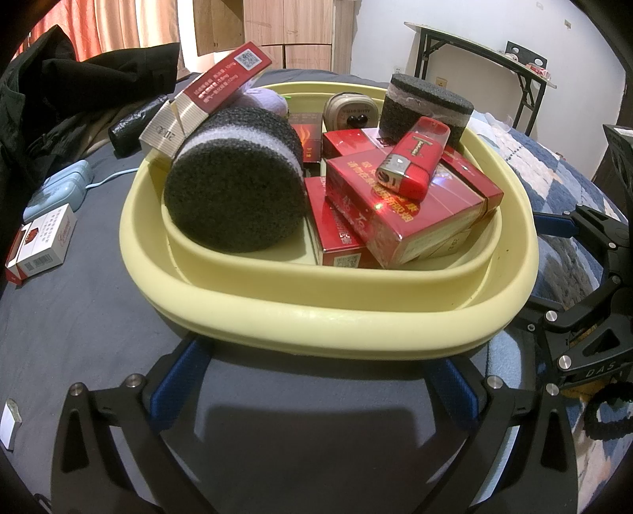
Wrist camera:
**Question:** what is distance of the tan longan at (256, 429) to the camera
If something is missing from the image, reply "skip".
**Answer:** skip

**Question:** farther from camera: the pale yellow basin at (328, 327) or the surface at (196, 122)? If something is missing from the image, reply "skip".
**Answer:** the surface at (196, 122)

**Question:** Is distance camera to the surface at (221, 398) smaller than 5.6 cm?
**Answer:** no

